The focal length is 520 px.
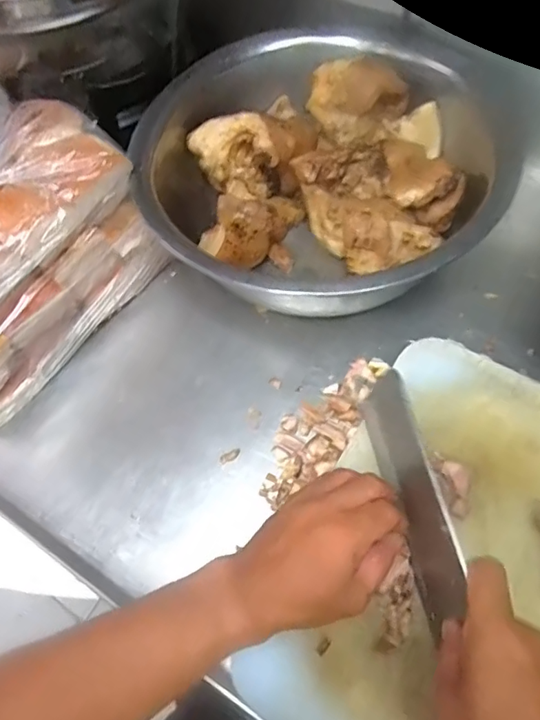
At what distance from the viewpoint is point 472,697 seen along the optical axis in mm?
265

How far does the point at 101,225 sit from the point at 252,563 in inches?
13.59

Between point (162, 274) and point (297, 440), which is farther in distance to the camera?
point (162, 274)

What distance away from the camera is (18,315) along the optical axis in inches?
18.94

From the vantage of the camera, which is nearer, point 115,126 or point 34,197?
point 34,197

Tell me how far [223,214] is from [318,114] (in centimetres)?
18.0

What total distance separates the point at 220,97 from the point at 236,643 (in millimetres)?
575

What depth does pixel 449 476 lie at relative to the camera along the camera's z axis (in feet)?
1.410

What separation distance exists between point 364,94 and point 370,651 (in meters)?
0.535

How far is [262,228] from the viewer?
581 millimetres

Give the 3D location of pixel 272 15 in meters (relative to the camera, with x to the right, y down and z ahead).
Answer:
(0.003, -0.468, 0.711)

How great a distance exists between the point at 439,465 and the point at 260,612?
18.8 centimetres

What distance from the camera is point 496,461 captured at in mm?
445

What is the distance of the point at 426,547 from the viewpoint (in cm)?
37.8

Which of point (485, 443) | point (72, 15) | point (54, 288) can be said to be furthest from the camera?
point (72, 15)

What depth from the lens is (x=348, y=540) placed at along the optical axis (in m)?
0.353

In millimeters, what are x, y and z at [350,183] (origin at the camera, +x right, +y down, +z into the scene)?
(90, -197, 584)

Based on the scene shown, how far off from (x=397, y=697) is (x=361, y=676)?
0.027 m

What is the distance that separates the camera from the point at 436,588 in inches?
14.42

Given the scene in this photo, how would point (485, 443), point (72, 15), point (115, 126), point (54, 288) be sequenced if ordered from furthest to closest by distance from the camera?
point (115, 126) > point (72, 15) > point (54, 288) > point (485, 443)

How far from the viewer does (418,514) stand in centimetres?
38.9

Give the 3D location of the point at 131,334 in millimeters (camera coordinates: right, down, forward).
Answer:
(-158, -29, 600)

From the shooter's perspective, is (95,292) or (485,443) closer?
(485,443)
